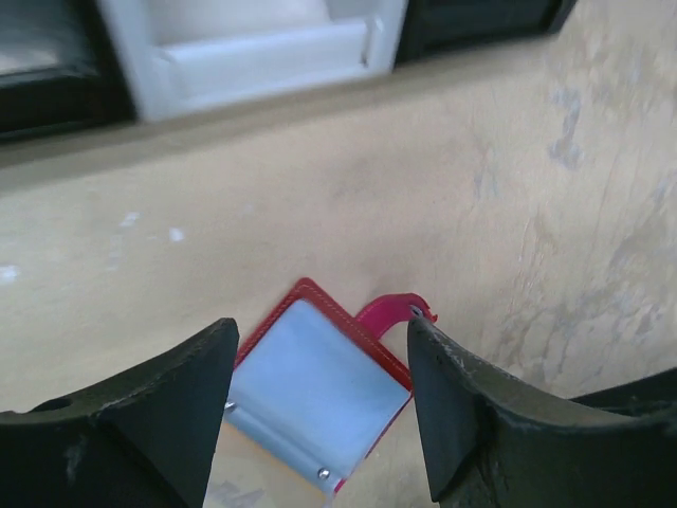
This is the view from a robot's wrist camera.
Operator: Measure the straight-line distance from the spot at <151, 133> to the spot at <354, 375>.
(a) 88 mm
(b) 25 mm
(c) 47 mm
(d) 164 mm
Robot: (d) 164 mm
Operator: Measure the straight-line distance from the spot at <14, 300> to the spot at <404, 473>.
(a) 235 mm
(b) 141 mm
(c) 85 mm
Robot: (a) 235 mm
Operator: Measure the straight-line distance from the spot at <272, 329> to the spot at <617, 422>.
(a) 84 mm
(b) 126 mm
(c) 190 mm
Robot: (c) 190 mm
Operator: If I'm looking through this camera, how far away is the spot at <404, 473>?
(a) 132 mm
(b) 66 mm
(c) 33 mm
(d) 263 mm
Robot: (d) 263 mm
